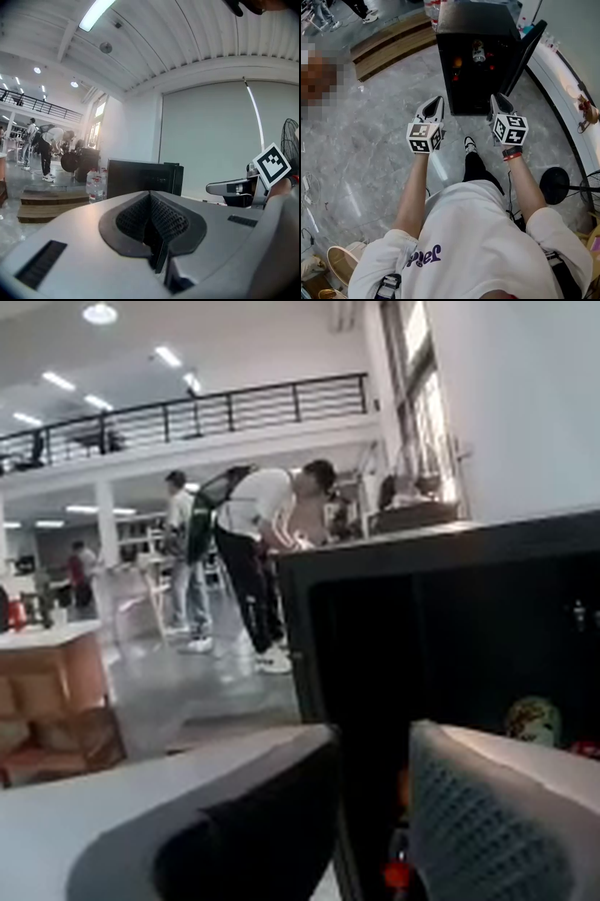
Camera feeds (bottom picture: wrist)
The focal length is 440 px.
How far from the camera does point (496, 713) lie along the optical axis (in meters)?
0.708

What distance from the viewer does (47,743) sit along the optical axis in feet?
7.811

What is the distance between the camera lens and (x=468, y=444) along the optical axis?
9.682ft

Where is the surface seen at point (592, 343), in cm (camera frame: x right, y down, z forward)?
(110.2, -95.2, 124.6)

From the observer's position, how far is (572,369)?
4.713 ft

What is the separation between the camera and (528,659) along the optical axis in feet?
2.174

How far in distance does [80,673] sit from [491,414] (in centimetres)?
282.4

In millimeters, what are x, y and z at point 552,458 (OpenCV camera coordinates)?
(1206, -654, 1809)

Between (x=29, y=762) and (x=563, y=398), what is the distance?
3.231 m

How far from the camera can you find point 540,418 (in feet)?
5.957

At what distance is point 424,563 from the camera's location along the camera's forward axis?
1.345ft

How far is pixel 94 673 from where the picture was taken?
2.480 metres

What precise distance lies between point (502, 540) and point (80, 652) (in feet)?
7.828

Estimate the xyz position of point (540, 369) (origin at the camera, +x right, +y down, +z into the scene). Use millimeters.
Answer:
(1134, -1079, 1691)

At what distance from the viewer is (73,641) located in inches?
88.91
